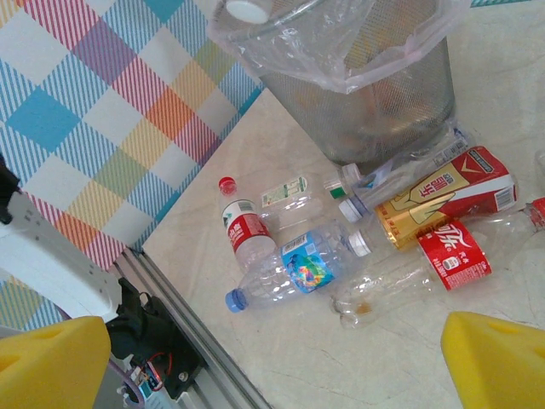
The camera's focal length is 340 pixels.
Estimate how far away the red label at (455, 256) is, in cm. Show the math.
True size ≈ 5.9 cm
Opposite edges: (441, 227), (468, 282)
Apparent size = √((468 − 441)² + (282 − 227)²) = 61 px
Distance = focal length × true size ÷ apparent size = 340 × 5.9 ÷ 61 = 32.9 cm
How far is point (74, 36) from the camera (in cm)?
61.2
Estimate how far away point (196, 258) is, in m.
0.632
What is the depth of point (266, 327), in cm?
46.9
